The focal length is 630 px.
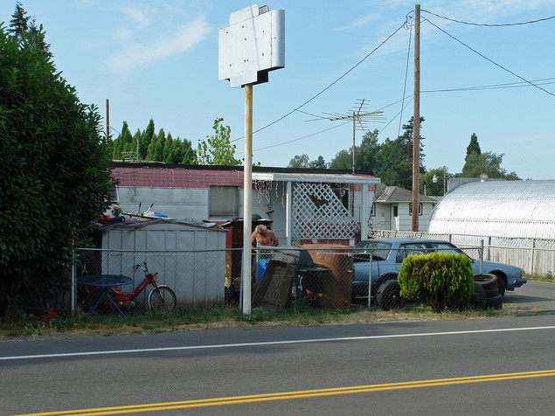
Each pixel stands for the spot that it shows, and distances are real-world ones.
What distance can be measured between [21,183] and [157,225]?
3175 mm

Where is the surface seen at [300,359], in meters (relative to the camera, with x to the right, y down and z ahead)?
(0.30, 1.97, 8.13)

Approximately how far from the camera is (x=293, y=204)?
20953 millimetres

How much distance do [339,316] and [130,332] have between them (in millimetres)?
3958

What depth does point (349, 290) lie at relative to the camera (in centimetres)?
1274

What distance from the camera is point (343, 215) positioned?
21873 millimetres

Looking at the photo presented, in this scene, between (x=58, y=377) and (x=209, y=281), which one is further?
(x=209, y=281)

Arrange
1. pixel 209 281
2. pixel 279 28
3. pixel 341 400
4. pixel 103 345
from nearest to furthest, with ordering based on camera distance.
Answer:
pixel 341 400 → pixel 103 345 → pixel 279 28 → pixel 209 281

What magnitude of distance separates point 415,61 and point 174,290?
1455cm

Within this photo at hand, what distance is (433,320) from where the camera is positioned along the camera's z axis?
1193cm

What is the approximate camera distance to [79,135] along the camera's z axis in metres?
10.7

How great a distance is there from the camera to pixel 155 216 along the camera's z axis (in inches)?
600

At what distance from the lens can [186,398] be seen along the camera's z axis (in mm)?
6176

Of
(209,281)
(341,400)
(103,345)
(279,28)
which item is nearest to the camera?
(341,400)

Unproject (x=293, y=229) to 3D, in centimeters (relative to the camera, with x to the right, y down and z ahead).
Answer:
(52, 71, 2084)

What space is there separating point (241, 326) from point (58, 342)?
122 inches

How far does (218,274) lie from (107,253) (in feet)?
7.41

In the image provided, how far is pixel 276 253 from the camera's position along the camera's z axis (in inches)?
504

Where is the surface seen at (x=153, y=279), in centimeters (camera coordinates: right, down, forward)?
(-235, 135, 1185)

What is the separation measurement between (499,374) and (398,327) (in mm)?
3678

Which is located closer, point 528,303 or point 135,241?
point 135,241

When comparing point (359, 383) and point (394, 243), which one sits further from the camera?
point (394, 243)

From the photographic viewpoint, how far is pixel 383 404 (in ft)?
19.9
